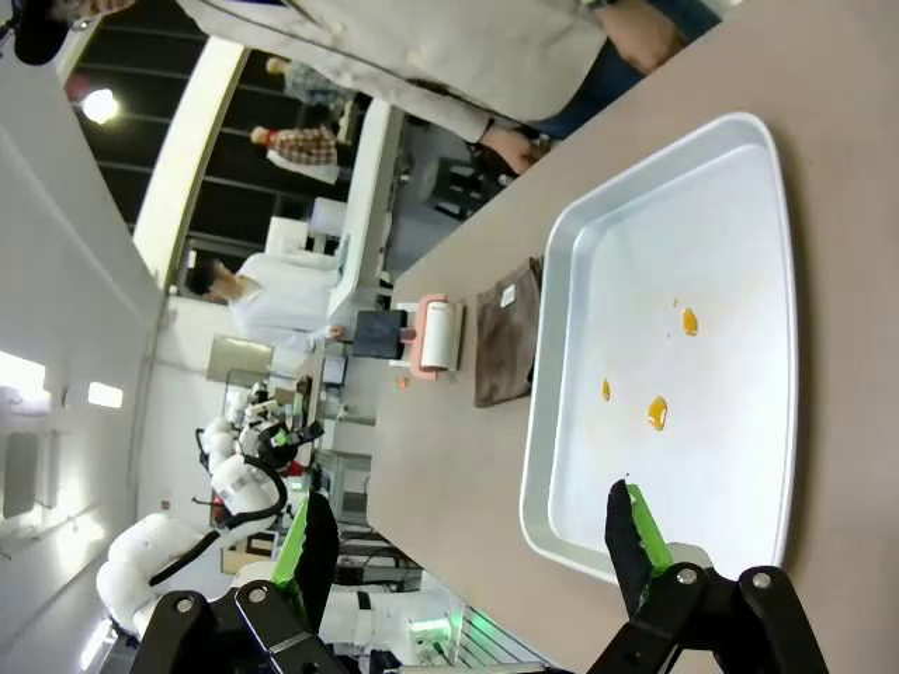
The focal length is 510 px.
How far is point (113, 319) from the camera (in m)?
3.986
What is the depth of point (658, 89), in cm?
44.0
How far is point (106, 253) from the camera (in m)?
3.507
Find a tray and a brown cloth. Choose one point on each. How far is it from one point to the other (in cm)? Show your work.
Tray: pixel (684, 232), depth ≈ 39.1 cm
Brown cloth: pixel (507, 329), depth ≈ 64.1 cm
Gap across the image ≈ 14.4 cm
Depth gap = 64.1 - 39.1 = 25.0 cm
Total distance = √(gap across the image² + depth gap²) = √(14.4² + 25.0²) = 28.9 cm
